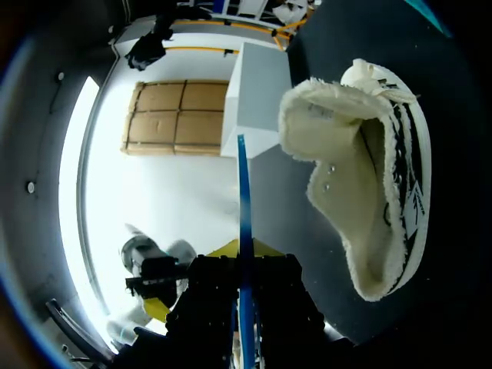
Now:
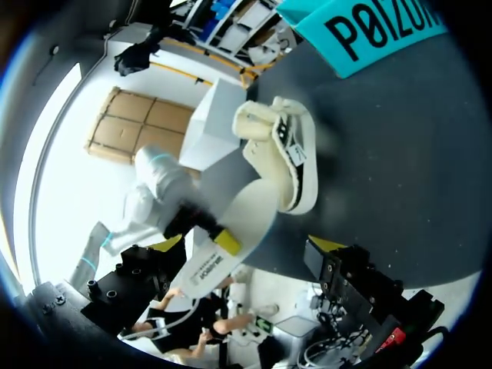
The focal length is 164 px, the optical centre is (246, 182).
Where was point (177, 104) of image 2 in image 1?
[210, 81]
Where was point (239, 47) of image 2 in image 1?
[261, 9]
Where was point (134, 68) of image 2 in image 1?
[150, 60]
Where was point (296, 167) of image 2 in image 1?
[407, 239]
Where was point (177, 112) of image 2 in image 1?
[212, 89]
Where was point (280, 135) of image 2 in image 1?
[399, 182]
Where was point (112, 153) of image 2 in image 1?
[152, 148]
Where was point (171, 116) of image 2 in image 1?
[207, 95]
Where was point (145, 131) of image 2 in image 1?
[183, 117]
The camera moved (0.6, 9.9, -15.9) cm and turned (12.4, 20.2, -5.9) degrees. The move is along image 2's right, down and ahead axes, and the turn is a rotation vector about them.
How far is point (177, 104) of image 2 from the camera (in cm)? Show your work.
Same point in image 1: (210, 81)
Lens distortion: too large to triangulate
Depth ≈ 157.5 cm
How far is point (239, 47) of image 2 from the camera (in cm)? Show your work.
Same point in image 1: (261, 9)
Lens distortion: too large to triangulate
Depth ≈ 172.0 cm
